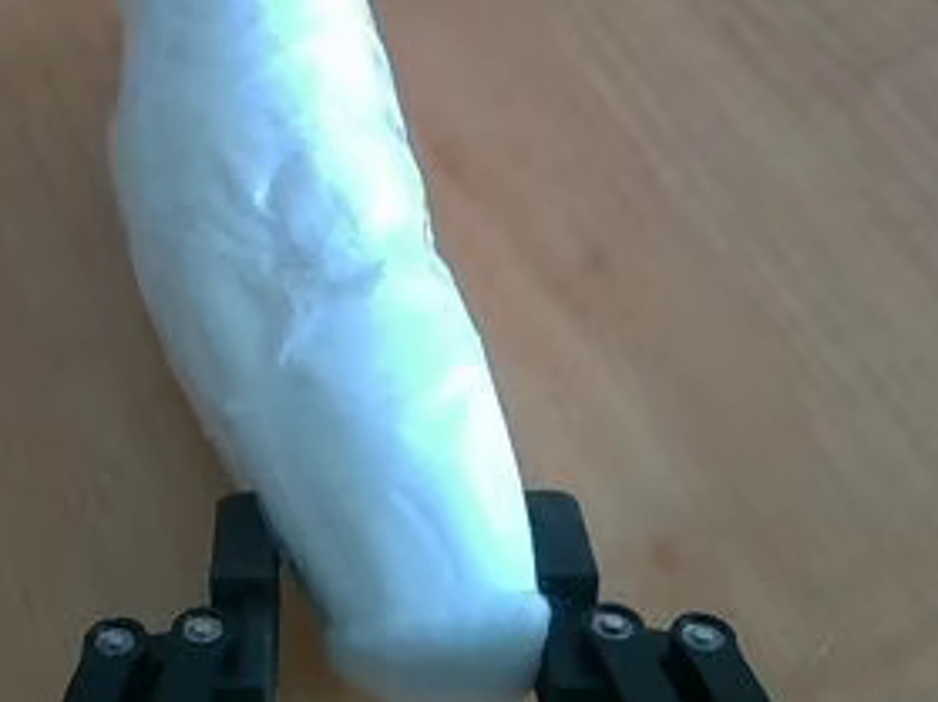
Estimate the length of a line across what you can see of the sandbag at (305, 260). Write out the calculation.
Actual size ≈ 4.1 cm
Edges: (151, 311), (432, 219)
Apparent size = √((432 − 151)² + (311 − 219)²) = 296 px
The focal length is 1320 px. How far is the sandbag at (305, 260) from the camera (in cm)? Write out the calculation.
Depth = focal length × actual size / apparent size = 1320 × 4.1 / 296 = 18.3 cm
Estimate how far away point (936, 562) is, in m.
0.200
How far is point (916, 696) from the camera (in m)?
0.188
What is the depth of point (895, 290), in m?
0.228
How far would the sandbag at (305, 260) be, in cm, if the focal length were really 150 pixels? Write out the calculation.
Depth = focal length × actual size / apparent size = 150 × 4.1 / 296 = 2.1 cm
